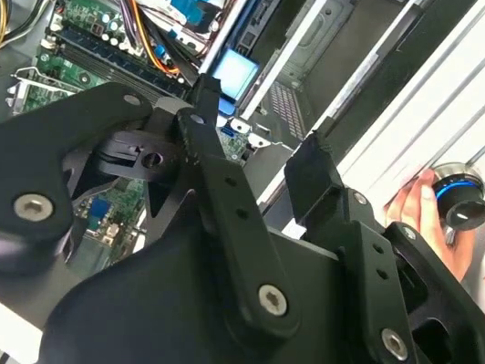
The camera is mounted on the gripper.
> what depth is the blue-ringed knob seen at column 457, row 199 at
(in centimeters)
about 39.7 cm
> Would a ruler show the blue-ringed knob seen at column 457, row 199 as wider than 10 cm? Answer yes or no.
no
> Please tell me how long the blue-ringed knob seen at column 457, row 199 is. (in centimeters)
about 7.8 cm
